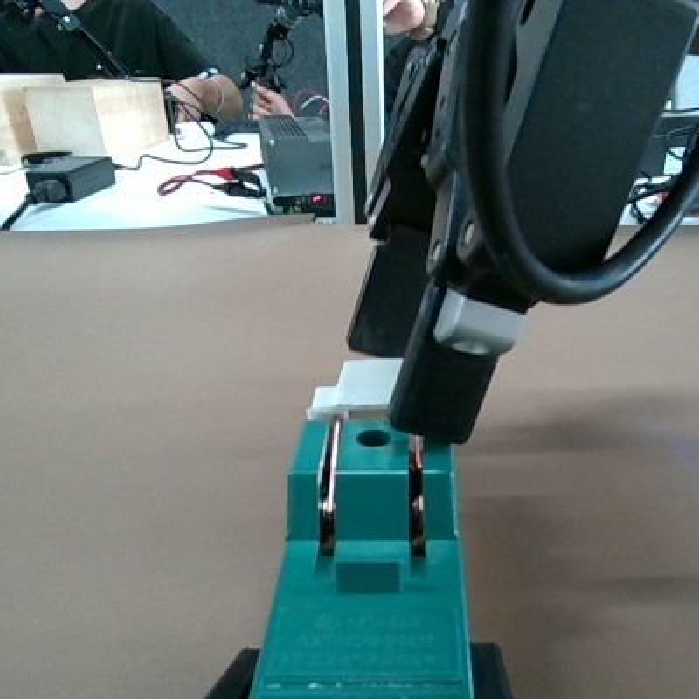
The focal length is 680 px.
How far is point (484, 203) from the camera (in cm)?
11.7
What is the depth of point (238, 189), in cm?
63.9
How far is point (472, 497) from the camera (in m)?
0.236
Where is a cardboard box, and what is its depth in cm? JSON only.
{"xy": [109, 117], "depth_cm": 90.1}
